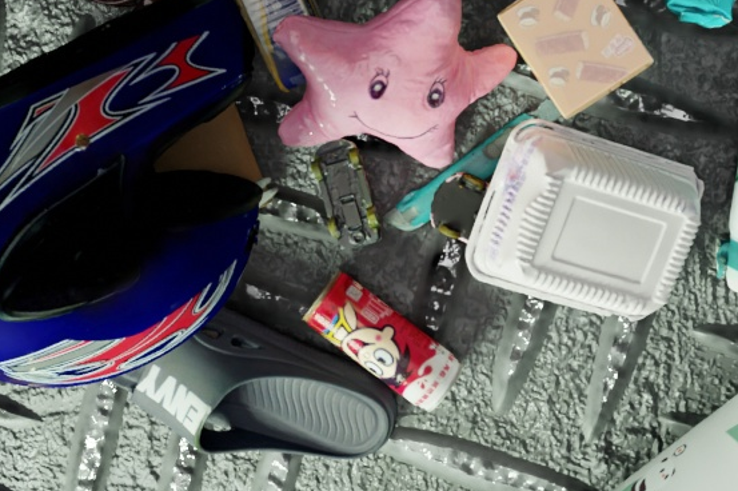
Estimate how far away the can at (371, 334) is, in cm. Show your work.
Edge pixels: (318, 295), (448, 392)
True size ≈ 13.6 cm
Apparent size = √((448 − 318)² + (392 − 295)²) = 162 px
Focal length ≈ 1220 px
Depth = focal length × true size ÷ apparent size = 1220 × 13.6 ÷ 162 = 102.4 cm
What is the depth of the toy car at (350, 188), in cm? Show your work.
Edge pixels: (329, 142), (363, 247)
True size ≈ 9.1 cm
Apparent size = √((363 − 329)² + (247 − 142)²) = 110 px
Depth = focal length × true size ÷ apparent size = 1220 × 9.1 ÷ 110 = 100.9 cm
